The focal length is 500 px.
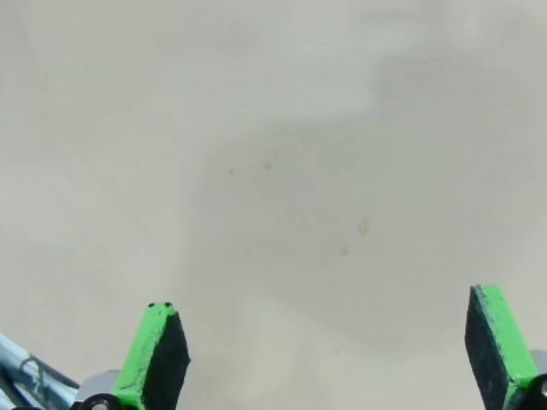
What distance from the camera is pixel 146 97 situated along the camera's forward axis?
1.099 ft

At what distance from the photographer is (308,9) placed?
0.297 m

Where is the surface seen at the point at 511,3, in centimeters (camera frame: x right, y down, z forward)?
(14.7, -12.7, 27.2)

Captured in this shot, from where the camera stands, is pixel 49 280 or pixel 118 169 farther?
pixel 49 280

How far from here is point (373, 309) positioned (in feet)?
1.193

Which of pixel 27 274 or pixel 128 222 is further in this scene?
pixel 27 274

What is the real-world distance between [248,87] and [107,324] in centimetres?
23.9

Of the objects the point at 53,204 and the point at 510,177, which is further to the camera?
the point at 53,204

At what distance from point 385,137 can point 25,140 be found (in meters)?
0.273

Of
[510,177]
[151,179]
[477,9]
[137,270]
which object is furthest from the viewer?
[137,270]

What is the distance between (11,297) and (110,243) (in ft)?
0.453

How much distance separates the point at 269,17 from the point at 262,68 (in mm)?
33

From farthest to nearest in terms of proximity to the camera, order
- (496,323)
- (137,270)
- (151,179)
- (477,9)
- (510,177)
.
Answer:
(137,270) > (151,179) > (510,177) > (477,9) > (496,323)

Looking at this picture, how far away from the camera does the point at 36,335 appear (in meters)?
0.437

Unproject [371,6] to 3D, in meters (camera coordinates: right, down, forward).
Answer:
(0.059, -0.123, 0.290)

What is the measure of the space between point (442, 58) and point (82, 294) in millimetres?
336

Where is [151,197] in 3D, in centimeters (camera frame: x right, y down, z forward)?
(-8.9, -0.5, 36.1)

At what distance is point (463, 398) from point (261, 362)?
0.173 m

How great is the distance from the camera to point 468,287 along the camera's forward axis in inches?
13.56

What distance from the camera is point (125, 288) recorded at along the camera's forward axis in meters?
0.395

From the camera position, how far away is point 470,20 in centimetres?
28.1

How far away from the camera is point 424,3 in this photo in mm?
283

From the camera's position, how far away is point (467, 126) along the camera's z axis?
0.305 metres
